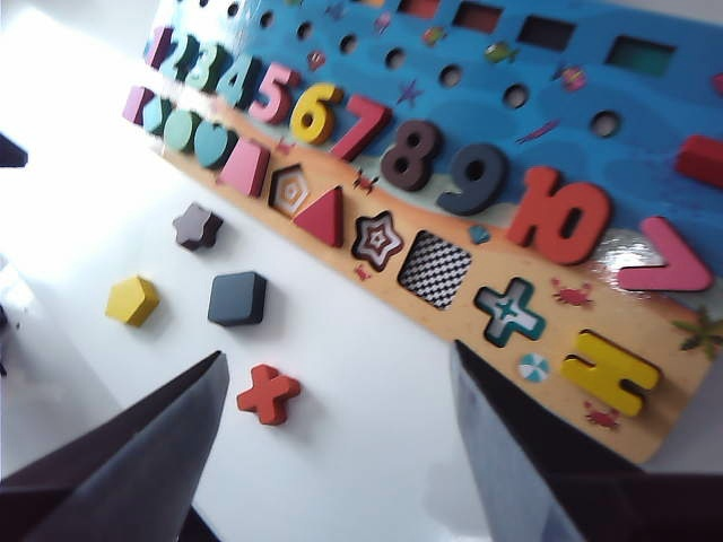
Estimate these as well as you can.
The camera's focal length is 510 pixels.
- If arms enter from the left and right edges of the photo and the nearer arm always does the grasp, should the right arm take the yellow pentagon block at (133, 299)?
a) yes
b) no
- b
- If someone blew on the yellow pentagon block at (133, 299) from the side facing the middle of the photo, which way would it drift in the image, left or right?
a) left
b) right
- a
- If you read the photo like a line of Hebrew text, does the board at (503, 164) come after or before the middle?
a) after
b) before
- b
